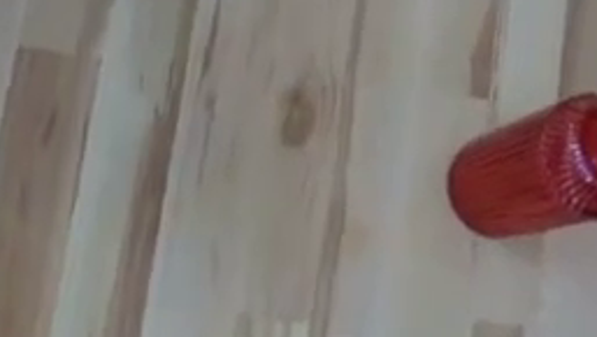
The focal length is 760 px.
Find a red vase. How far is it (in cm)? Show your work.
Pixel: (554, 173)
Edges: (557, 105), (583, 220)
Size in pixels = √((583 − 557)² + (220 − 105)²) = 118 px
Physical size ≈ 5.4 cm
Depth = focal length × physical size ÷ size in pixels = 760 × 5.4 ÷ 118 = 34.8 cm
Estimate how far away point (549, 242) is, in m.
0.433
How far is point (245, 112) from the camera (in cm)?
40.6
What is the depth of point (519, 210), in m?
0.376
